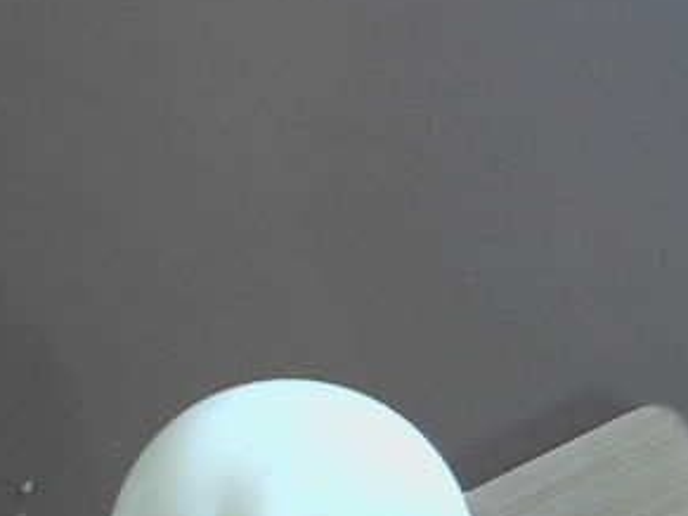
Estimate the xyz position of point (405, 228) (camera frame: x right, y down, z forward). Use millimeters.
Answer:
(15, -7, 273)

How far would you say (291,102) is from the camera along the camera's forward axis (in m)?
0.270

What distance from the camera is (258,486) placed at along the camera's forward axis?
0.499ft

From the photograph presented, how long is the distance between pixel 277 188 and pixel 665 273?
0.323 feet

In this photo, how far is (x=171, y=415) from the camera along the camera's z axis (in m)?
0.258

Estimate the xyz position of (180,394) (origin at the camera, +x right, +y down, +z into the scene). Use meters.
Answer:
(-0.038, 0.032, 0.259)

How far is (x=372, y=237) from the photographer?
0.891 feet

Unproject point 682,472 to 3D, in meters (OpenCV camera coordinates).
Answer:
(0.076, 0.048, 0.267)

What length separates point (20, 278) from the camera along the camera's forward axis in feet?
0.832

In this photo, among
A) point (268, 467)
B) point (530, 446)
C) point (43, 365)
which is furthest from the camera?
point (530, 446)

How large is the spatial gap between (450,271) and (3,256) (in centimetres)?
10.8

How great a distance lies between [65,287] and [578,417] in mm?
126

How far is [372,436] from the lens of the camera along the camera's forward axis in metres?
0.161

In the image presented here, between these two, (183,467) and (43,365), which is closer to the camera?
(183,467)

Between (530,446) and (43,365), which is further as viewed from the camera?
(530,446)

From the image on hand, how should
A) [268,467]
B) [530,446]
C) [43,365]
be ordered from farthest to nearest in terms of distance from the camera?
[530,446] → [43,365] → [268,467]

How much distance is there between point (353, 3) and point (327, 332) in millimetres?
83

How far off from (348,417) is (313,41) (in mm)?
134

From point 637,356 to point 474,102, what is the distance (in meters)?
0.073

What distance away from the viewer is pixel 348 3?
0.903ft

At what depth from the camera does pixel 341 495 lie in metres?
0.152

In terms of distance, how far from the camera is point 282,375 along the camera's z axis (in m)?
0.264

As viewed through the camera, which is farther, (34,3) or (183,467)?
(34,3)
